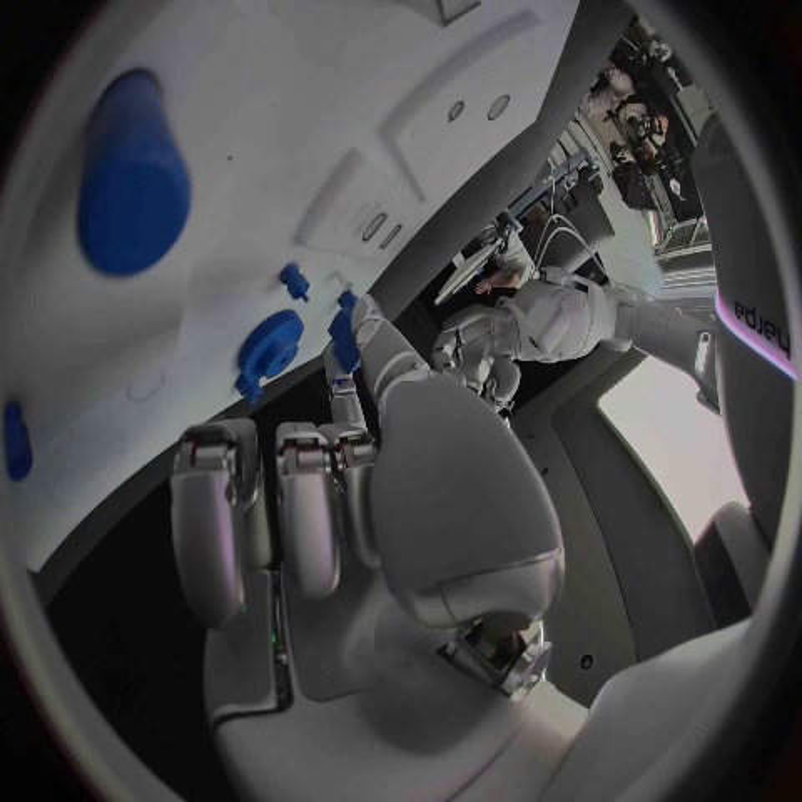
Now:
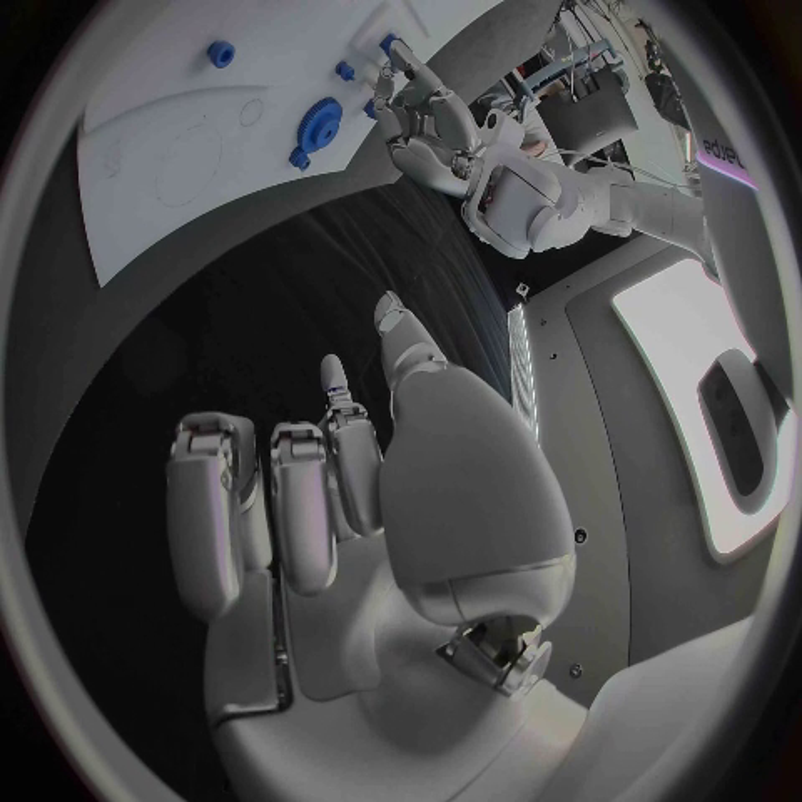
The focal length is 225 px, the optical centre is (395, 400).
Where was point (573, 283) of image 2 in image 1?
[558, 391]
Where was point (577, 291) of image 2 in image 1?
[562, 399]
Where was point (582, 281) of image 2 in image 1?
[566, 388]
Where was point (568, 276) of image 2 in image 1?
[552, 385]
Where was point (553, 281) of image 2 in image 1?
[538, 392]
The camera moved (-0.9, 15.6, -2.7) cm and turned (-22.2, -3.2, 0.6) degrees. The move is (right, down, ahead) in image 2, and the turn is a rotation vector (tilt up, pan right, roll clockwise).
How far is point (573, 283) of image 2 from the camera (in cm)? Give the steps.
Same point in image 1: (558, 391)
Lens distortion: too large to triangulate
Estimated depth ≈ 211.5 cm
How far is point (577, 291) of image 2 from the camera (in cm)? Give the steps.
Same point in image 1: (562, 399)
Lens distortion: too large to triangulate
Estimated depth ≈ 201.1 cm
